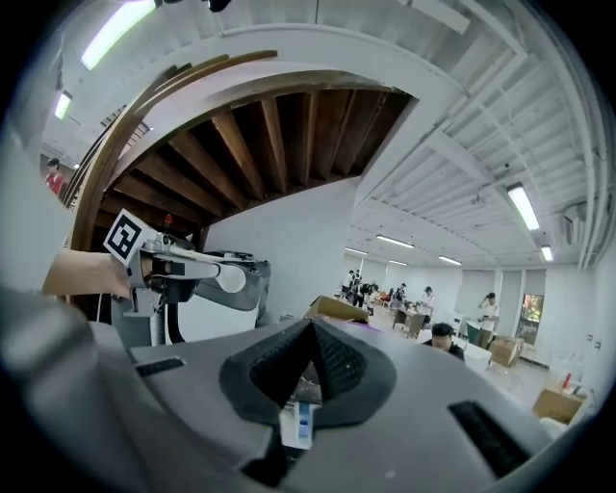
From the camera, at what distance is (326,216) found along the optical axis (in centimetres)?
183.2

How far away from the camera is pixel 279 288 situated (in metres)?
1.708

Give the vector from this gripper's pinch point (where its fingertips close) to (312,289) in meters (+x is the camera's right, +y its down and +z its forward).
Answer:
(0.018, 0.476, 1.650)

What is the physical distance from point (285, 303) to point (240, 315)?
51.97 inches

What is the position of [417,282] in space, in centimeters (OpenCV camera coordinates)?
(406.5, 137.7, 477.1)

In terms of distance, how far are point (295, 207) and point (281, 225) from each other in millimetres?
285

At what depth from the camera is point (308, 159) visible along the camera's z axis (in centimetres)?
122.8

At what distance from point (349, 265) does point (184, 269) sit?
567.5cm

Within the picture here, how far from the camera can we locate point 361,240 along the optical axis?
465.1 cm

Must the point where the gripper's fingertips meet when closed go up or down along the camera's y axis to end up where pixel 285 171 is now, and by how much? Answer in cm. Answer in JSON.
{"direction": "up", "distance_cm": 83.5}

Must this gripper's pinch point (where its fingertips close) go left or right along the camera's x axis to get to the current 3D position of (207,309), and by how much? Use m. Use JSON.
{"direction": "left", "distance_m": 0.340}

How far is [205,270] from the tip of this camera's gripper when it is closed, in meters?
0.194

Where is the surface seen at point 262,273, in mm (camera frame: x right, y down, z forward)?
(-434, 240, 1232)

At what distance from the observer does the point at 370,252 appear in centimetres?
509.7

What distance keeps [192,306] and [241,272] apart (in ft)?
1.095

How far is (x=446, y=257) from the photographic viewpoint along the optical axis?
3.631 m

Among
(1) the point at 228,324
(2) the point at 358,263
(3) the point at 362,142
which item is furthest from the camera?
(2) the point at 358,263

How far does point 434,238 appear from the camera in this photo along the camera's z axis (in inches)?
127.57

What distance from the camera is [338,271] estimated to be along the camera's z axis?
182.4cm

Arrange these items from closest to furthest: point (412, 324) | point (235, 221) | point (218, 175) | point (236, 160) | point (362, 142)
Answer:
point (236, 160) < point (218, 175) < point (362, 142) < point (235, 221) < point (412, 324)

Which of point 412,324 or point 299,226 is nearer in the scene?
point 299,226

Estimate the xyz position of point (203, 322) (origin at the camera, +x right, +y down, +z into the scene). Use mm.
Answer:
(-366, 256, 393)

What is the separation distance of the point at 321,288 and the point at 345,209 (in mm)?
1078

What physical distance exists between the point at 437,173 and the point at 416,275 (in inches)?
185.79

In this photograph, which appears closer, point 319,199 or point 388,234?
point 319,199

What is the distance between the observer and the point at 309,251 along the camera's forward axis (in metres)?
1.780

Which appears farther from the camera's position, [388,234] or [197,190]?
[388,234]
